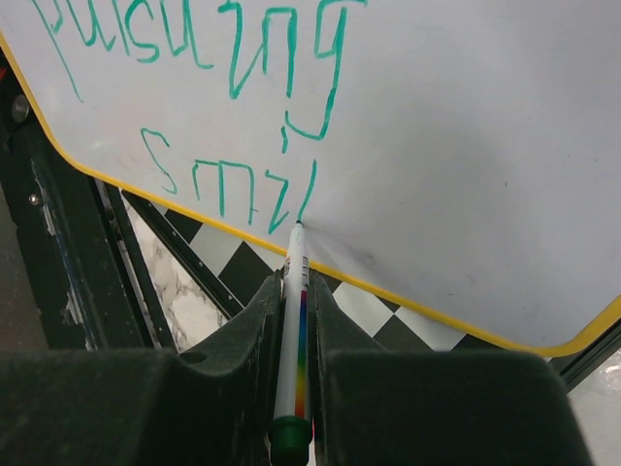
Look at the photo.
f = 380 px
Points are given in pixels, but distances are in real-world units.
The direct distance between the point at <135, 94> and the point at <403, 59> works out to 0.15 meters.
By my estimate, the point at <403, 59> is 0.13 meters from the camera.
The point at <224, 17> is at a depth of 0.15 meters.
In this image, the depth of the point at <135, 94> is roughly 0.20 meters.
